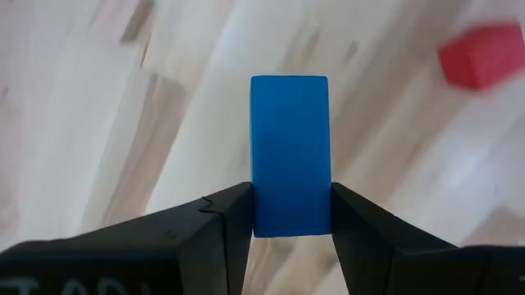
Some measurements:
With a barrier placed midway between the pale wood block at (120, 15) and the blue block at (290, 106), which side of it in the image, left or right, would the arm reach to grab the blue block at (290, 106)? Right
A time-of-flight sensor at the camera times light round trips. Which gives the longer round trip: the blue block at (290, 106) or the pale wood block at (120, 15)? The pale wood block
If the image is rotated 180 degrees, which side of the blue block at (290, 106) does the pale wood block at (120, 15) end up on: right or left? Right
